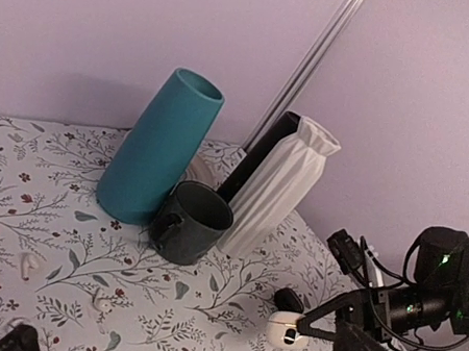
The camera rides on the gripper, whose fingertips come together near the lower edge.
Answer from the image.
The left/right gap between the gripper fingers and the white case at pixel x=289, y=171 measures 14.1 centimetres to the right.
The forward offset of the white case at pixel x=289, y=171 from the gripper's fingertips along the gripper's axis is 36.5 centimetres.
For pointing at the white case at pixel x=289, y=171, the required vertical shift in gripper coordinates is down.
